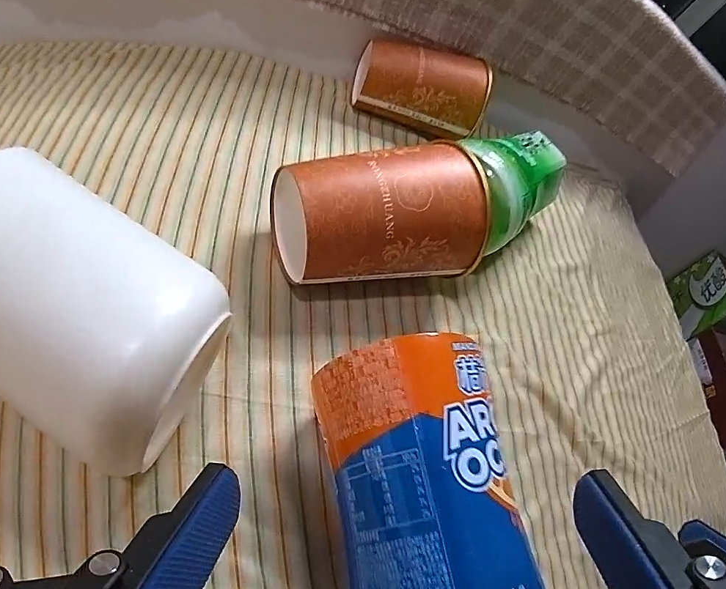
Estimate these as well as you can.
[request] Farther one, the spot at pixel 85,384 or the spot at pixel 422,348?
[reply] spot at pixel 422,348
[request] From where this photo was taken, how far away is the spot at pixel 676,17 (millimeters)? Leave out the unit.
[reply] 924
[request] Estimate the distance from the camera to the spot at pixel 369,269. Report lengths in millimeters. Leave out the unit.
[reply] 192
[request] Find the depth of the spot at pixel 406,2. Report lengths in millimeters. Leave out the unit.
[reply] 267
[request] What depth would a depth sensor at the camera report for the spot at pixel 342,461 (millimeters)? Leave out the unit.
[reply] 134
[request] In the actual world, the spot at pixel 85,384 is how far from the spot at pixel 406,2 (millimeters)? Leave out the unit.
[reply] 300
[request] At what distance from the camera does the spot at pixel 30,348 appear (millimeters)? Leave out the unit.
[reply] 91
